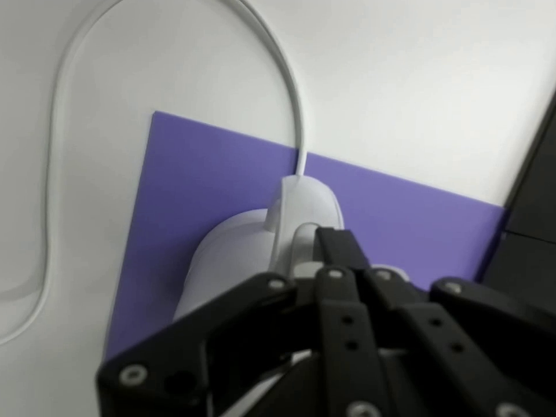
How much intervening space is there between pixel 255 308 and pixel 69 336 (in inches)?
13.54

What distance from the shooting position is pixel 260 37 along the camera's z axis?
1.023 feet

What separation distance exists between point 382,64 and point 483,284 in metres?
0.199

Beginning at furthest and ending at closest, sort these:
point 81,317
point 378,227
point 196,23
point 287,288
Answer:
1. point 81,317
2. point 378,227
3. point 196,23
4. point 287,288

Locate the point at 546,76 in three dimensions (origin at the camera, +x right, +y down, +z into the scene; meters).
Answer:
(0.197, -0.098, 0.323)

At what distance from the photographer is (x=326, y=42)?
0.314 metres

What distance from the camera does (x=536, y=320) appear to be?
0.109m

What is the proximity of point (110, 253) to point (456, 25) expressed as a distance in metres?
0.324

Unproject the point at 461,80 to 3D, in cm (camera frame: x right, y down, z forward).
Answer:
(13.6, -9.5, 32.3)

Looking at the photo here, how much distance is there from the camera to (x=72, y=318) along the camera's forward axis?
377 millimetres

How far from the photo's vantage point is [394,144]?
335mm

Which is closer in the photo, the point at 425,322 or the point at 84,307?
the point at 425,322

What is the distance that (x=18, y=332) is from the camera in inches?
14.60

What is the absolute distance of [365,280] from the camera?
128 millimetres

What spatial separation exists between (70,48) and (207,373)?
0.992 feet

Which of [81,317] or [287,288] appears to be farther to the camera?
[81,317]

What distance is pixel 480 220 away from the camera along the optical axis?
0.353m

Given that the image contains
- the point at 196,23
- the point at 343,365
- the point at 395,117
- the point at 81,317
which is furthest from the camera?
the point at 81,317

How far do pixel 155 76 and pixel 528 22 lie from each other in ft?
0.897

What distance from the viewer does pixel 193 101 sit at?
1.062ft

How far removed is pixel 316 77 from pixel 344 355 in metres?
0.267

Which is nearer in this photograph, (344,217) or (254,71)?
(254,71)

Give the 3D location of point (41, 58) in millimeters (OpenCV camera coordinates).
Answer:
(-178, -113, 313)
